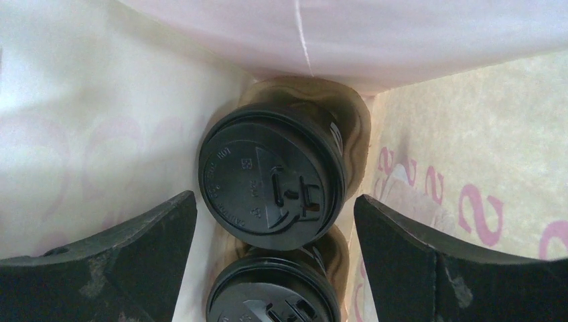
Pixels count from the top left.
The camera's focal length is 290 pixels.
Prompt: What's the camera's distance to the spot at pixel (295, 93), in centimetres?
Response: 15.9 cm.

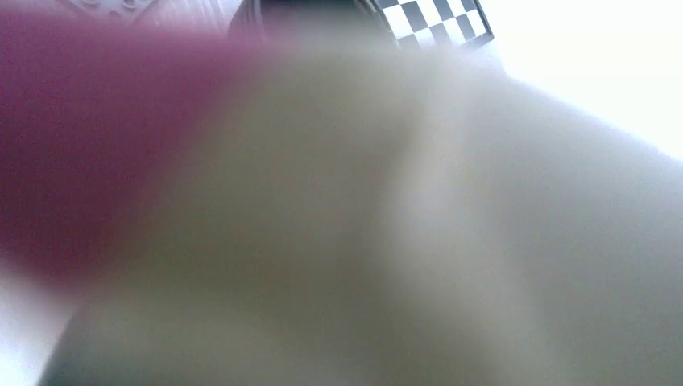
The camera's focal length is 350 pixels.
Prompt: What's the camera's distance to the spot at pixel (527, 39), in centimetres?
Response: 56.1 cm.

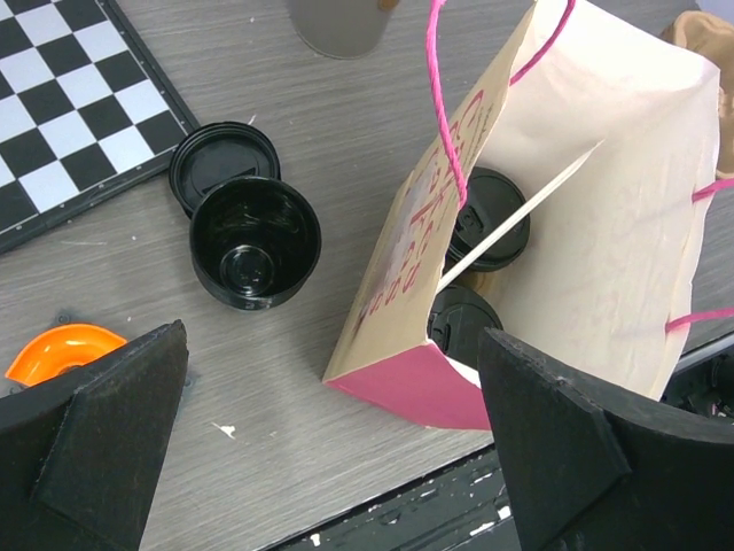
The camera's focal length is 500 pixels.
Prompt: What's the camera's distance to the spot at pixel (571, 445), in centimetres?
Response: 9.3 cm.

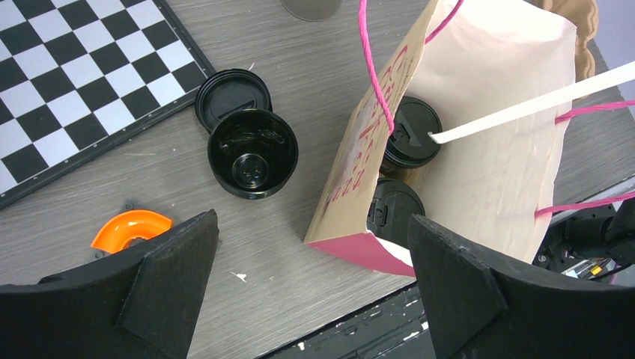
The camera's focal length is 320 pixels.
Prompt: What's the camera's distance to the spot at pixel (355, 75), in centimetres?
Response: 50.8 cm.

